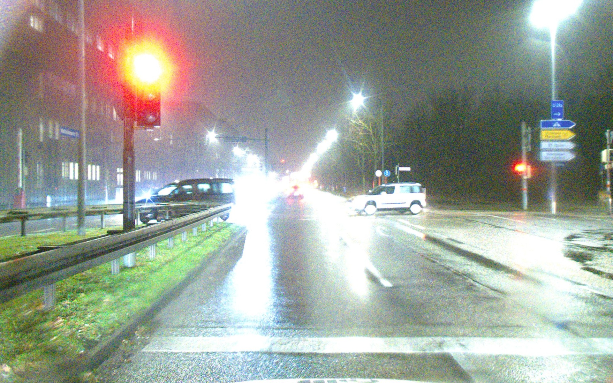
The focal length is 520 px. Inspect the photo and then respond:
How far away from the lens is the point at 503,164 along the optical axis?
181 feet

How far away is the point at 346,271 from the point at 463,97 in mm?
64124

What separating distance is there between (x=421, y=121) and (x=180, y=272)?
231 ft

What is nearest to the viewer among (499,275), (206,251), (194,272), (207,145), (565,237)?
(194,272)

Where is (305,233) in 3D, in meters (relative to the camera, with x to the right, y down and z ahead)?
(-0.21, 1.44, 17.11)

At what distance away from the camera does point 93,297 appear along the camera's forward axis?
5.88m

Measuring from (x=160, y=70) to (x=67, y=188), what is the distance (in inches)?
2000

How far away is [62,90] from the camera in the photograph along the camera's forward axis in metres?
56.9

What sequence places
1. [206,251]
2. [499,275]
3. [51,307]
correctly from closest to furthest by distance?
1. [51,307]
2. [499,275]
3. [206,251]

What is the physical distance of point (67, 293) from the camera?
250 inches

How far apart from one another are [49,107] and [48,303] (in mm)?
50977

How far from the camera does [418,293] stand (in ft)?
25.1

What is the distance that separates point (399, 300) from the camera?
7378 mm

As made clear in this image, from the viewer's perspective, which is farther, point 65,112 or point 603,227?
point 65,112

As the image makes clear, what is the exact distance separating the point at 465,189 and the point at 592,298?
153 ft

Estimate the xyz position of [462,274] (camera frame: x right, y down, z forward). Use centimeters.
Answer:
(284, 153, 969)

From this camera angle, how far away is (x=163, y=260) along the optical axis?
30.4ft

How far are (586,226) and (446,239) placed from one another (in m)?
7.82

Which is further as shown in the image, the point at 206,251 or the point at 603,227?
the point at 603,227

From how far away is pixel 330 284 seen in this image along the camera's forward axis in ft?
27.6

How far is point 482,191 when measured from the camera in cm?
5121

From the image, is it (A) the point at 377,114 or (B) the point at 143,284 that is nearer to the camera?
(B) the point at 143,284

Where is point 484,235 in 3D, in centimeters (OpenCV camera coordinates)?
(559, 144, 1665)
